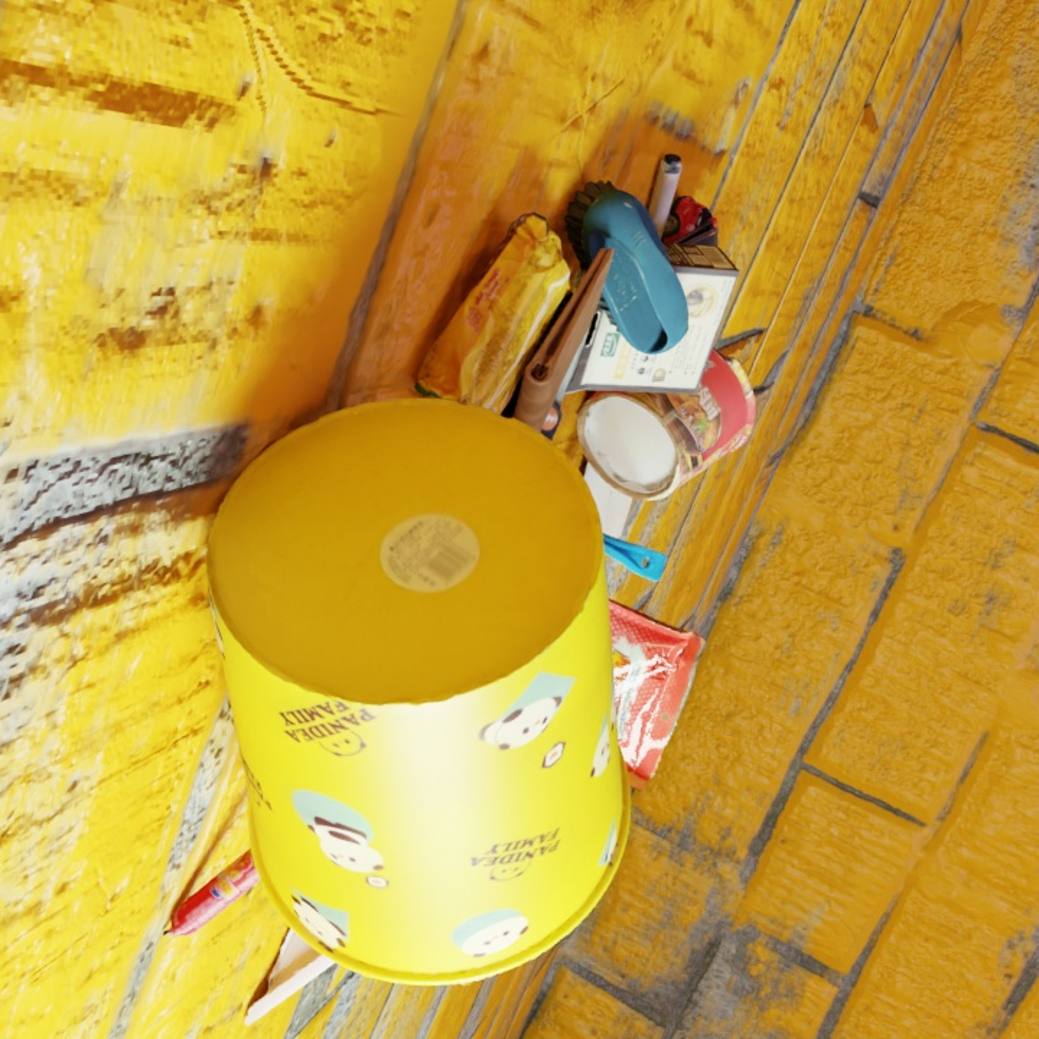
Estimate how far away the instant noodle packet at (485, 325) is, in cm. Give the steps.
Opposite edges: (542, 215), (442, 398)
Actual size across the line of sight ≈ 12.7 cm
Size in pixels = √((542 - 442)² + (398 - 215)²) = 209 px
Focal length ≈ 1320 px
Distance = focal length · actual size / size in pixels = 1320 · 12.7 / 209 = 80.2 cm
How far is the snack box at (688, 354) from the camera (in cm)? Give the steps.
Opposite edges: (564, 391), (733, 264)
Actual size across the line of sight ≈ 16.3 cm
Size in pixels = √((733 - 564)² + (391 - 264)²) = 211 px
Distance = focal length · actual size / size in pixels = 1320 · 16.3 / 211 = 102.0 cm
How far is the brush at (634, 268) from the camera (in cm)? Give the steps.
Opposite edges: (586, 184), (671, 347)
Actual size across the line of sight ≈ 12.8 cm
Size in pixels = √((671 - 586)² + (347 - 184)²) = 184 px
Distance = focal length · actual size / size in pixels = 1320 · 12.8 / 184 = 91.8 cm
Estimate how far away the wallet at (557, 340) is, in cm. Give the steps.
Opposite edges: (599, 250), (532, 428)
Actual size across the line of sight ≈ 12.7 cm
Size in pixels = √((599 - 532)² + (428 - 250)²) = 190 px
Distance = focal length · actual size / size in pixels = 1320 · 12.7 / 190 = 88.2 cm
